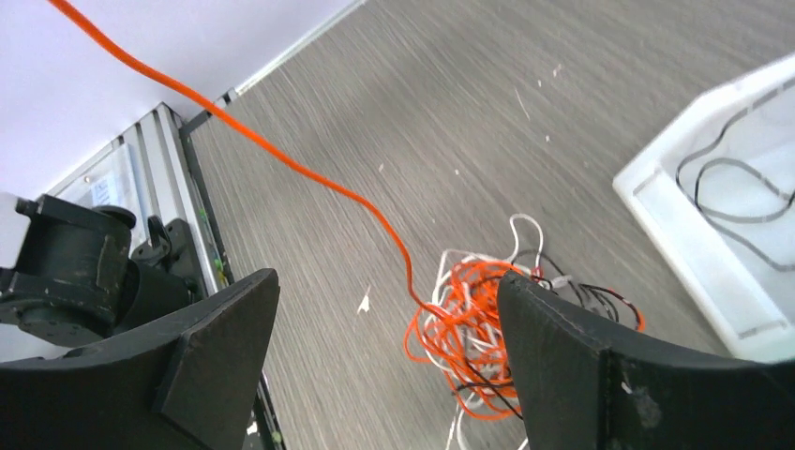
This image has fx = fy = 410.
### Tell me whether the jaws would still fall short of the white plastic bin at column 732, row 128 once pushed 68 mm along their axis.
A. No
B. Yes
B

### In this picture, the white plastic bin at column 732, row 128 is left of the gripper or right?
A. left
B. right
B

